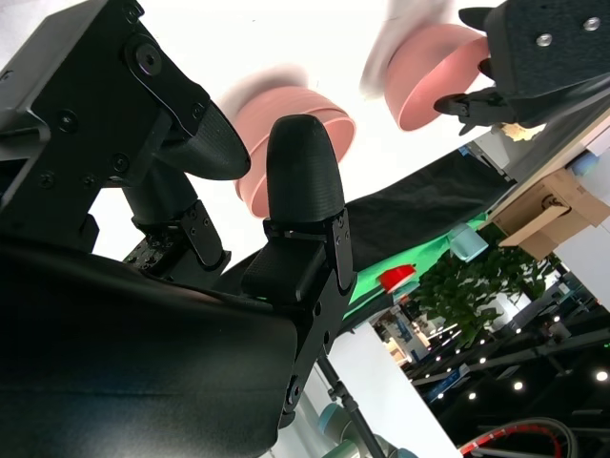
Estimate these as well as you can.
Of the point at column 393, row 385 and the point at column 243, row 50, the one in front from the camera's view is the point at column 243, row 50.
The 3D distance between the point at column 512, row 134 and the point at column 574, row 370 comes to 483.7 cm.
In this photo, of the point at column 559, row 400 and the point at column 485, row 193, the one closer to the camera is the point at column 485, row 193.
